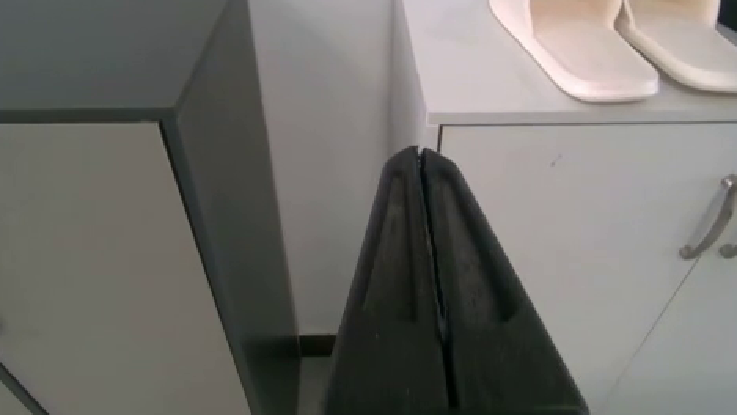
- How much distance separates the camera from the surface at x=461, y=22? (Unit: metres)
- 0.437 m
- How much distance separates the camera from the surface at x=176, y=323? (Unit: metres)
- 0.492 m
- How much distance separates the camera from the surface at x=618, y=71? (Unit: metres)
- 0.346 m
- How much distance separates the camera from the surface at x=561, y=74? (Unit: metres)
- 0.349 m
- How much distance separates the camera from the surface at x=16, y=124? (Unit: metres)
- 0.342 m
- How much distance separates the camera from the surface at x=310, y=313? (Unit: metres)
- 0.953 m
